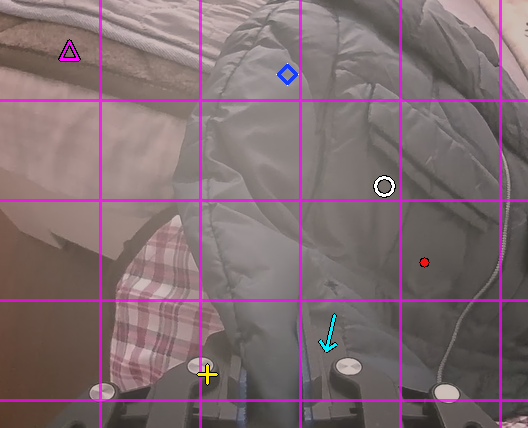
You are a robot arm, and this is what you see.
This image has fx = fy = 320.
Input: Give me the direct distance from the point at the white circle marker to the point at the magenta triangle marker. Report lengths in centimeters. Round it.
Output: 23 cm
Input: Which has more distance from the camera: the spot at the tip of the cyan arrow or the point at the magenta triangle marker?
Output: the point at the magenta triangle marker
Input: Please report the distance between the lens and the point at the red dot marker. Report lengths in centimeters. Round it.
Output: 20 cm
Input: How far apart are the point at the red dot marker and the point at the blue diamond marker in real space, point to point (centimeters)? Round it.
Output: 15 cm
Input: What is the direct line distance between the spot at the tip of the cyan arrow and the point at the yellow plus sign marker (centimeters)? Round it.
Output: 3 cm
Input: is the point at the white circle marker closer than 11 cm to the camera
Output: no
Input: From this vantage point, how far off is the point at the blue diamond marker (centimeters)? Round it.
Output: 16 cm
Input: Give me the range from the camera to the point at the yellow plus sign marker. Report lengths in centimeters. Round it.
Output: 7 cm
